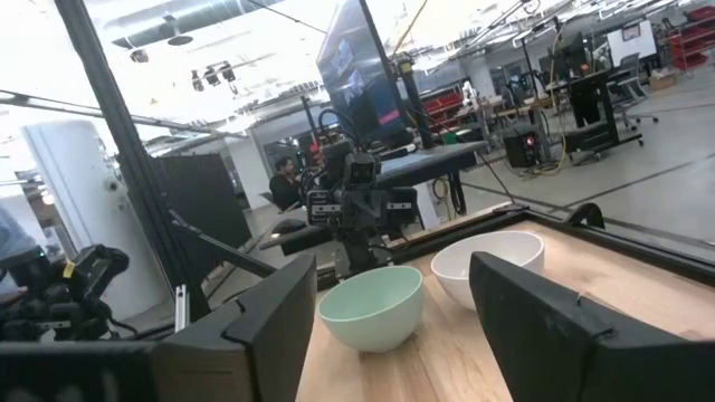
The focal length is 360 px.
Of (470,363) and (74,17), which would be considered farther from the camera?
(74,17)

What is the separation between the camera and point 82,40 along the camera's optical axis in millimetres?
637

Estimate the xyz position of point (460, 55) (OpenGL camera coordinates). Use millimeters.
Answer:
(1388, 2015, -4899)

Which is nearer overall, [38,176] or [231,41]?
[38,176]

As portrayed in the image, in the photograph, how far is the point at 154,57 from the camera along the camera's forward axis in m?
4.49

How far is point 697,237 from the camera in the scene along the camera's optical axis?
6.831ft

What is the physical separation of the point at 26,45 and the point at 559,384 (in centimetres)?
465.2

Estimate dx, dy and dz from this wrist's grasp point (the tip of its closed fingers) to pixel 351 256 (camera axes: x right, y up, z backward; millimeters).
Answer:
(-25, -90, -649)

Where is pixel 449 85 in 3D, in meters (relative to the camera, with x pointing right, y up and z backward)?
(1.264, 1.641, -5.015)

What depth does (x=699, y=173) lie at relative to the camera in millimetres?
2899

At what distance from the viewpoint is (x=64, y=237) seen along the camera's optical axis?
3.53 m

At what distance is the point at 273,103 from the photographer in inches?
191.99

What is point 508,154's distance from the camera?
5.02 meters

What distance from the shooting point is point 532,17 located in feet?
15.56

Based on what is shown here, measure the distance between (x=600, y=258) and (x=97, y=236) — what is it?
4364 mm

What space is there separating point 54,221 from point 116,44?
1967mm

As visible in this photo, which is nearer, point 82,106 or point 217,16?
point 82,106

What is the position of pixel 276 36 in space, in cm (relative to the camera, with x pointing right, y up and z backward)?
(-105.7, 216.9, -467.5)

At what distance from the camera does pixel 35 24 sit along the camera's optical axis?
3277mm

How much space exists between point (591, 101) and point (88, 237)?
5741 millimetres

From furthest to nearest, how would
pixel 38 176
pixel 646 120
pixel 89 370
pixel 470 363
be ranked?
pixel 646 120 → pixel 38 176 → pixel 470 363 → pixel 89 370

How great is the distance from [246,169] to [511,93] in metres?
3.70

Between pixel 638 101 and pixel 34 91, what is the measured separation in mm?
6697

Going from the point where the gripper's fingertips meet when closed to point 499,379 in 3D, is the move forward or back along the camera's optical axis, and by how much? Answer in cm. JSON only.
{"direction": "forward", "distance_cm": 25.7}

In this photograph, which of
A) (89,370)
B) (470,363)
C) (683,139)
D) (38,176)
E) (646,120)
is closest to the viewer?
(89,370)

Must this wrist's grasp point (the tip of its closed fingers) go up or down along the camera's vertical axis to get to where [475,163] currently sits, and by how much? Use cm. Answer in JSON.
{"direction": "up", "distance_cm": 15.5}

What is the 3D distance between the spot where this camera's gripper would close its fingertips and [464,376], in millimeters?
338
